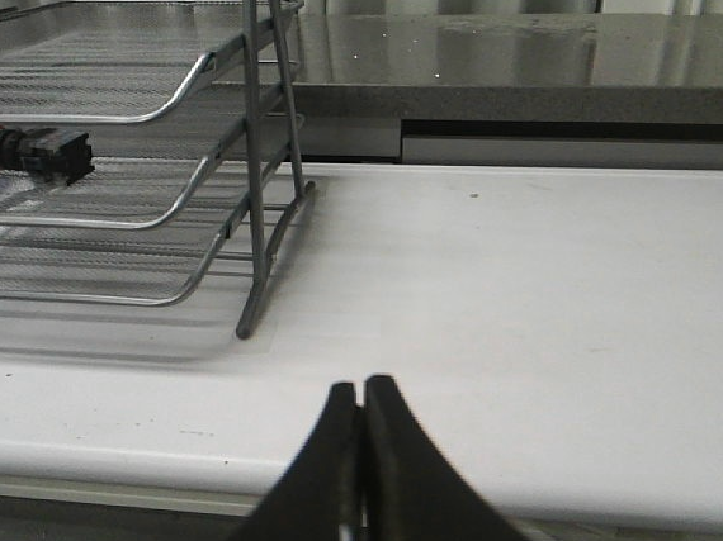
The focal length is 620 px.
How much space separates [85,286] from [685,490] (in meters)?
0.428

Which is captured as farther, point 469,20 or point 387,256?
point 469,20

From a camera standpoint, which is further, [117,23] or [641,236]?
[117,23]

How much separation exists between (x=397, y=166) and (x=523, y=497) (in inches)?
18.41

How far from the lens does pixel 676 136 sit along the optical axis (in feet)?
2.302

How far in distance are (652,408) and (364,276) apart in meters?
0.231

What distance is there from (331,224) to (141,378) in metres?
0.249

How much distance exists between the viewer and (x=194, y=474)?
34.5 cm

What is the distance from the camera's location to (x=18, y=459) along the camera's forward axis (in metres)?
0.354

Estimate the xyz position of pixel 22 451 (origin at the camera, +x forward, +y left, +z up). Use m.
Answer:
(0.356, 0.191, -0.102)

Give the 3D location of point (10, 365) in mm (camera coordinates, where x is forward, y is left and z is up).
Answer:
(419, 233, -63)

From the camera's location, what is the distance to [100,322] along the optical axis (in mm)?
460

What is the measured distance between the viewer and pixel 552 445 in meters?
0.354

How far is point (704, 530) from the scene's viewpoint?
0.319 meters

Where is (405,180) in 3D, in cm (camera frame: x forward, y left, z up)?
(68.9, -4.8, 10.0)

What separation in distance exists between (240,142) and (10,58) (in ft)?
0.828

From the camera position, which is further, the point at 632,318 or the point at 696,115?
the point at 696,115

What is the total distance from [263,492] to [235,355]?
110 millimetres

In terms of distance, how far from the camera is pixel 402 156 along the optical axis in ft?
2.417

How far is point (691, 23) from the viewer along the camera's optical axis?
1.033 m

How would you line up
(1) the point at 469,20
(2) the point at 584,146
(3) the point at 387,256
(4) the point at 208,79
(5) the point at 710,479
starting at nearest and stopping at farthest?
1. (5) the point at 710,479
2. (4) the point at 208,79
3. (3) the point at 387,256
4. (2) the point at 584,146
5. (1) the point at 469,20

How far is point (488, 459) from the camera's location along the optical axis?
1.134ft

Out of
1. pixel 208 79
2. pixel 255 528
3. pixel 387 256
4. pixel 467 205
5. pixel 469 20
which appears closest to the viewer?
pixel 255 528
